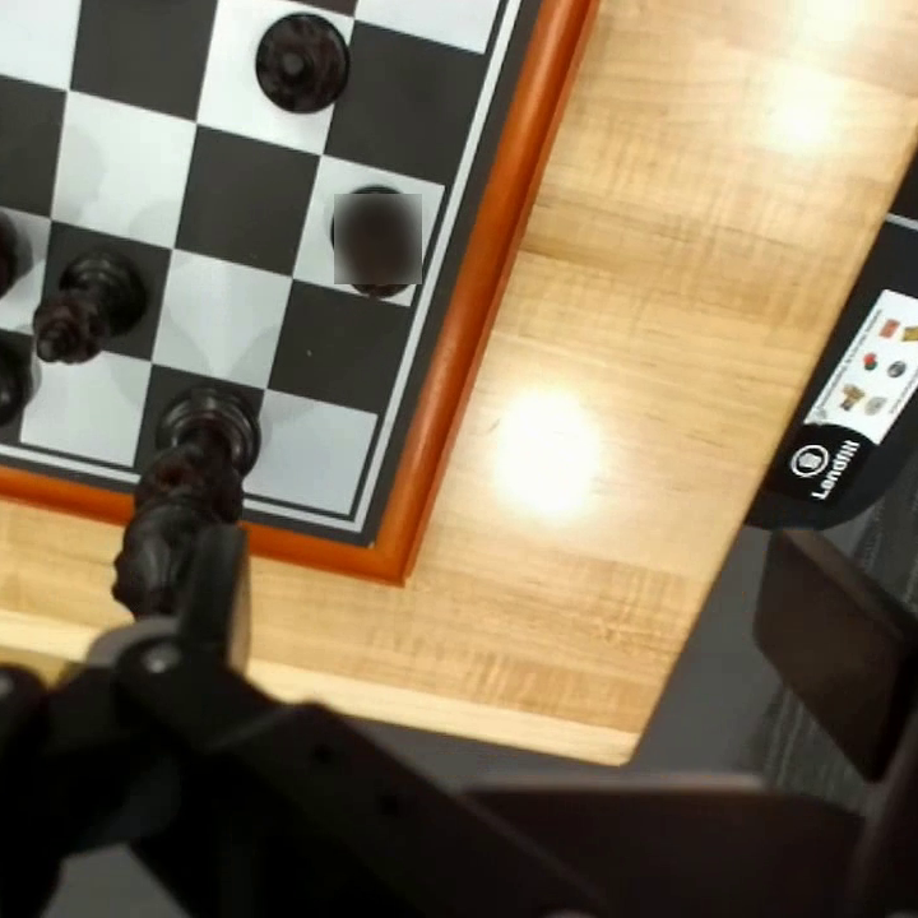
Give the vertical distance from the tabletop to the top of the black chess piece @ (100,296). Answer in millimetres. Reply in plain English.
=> Its top is 79 millimeters up.
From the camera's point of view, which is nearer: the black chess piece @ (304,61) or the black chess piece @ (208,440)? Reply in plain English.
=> The black chess piece @ (304,61) is closer.
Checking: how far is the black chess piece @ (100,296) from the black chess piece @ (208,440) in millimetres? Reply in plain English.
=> It comes to 55 millimeters.
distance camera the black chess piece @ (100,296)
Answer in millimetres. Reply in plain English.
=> The depth is 286 millimeters.
